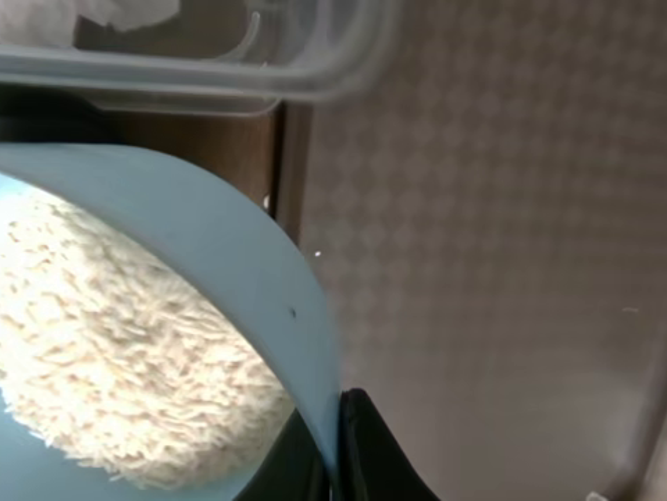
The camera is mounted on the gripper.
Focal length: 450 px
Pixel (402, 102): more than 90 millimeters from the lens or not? yes
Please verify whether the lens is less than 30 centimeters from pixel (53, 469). yes
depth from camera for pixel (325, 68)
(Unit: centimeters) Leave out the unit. 20.0
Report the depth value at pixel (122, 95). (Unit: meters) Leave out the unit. 0.178
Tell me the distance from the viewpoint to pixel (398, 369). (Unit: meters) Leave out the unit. 0.253
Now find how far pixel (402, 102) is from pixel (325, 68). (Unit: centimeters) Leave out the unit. 4.0
